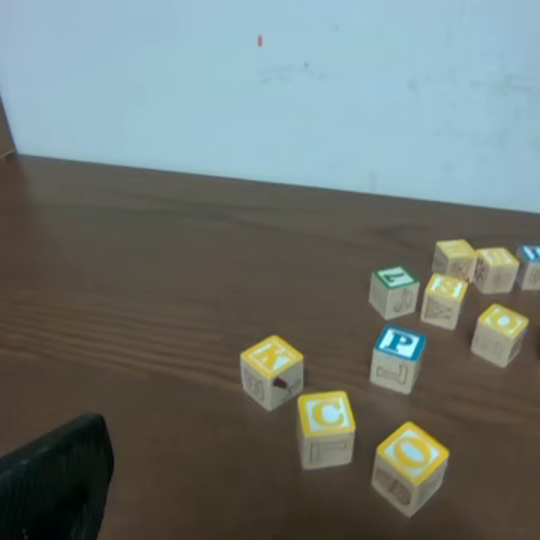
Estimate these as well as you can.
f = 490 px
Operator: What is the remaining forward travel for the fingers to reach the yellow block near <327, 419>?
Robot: 14.0 centimeters.
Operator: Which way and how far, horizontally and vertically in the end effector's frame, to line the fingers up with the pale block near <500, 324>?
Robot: 11.6 centimeters right, 12.1 centimeters down.
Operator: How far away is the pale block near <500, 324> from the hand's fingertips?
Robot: 28.8 centimeters.
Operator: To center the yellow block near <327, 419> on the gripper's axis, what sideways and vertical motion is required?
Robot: 0.8 centimeters left, 12.5 centimeters down.
